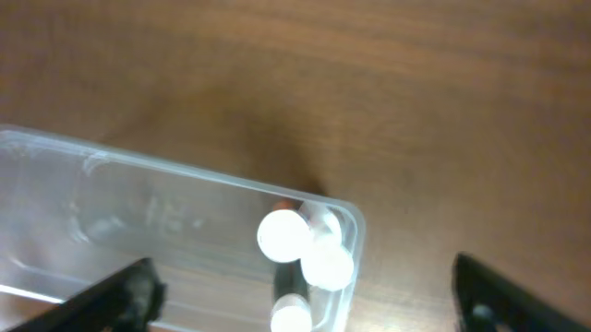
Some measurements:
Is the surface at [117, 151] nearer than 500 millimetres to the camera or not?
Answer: yes
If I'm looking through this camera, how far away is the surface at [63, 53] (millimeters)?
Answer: Around 345 millimetres.
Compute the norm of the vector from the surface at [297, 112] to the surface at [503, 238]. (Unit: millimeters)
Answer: About 279 millimetres, straight-line.
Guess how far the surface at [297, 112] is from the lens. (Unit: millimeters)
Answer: Approximately 343 millimetres.
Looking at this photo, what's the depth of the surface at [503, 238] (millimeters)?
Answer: Roughly 343 millimetres.
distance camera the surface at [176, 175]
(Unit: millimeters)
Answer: Roughly 344 millimetres from the viewpoint.
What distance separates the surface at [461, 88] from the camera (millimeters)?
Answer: Estimated at 342 millimetres.
